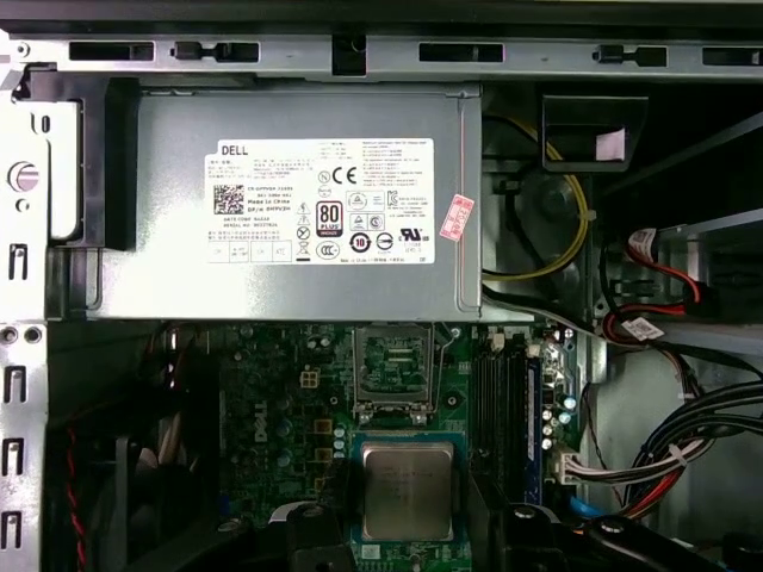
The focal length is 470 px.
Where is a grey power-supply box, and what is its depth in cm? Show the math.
Pixel: (295, 201)
Opposite edges: (137, 200), (478, 203)
Size in the image = √((478 - 137)² + (203 - 200)²) = 341 px
Physical size ≈ 11.5 cm
Distance = focal length · physical size / size in the image = 470 · 11.5 / 341 = 15.9 cm
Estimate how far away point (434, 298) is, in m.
0.159
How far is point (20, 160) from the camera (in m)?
0.145
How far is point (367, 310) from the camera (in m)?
0.159
